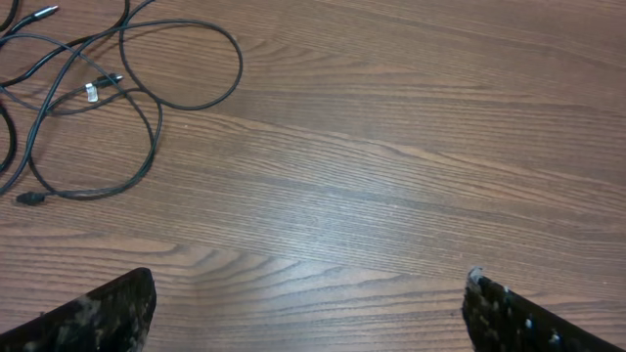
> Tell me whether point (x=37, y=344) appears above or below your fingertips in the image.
Below.
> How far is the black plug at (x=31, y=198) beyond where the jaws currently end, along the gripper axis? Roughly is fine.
214 mm.
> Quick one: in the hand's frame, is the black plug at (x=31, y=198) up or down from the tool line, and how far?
Down: 94 mm.
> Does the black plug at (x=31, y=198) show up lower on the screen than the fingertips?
No.
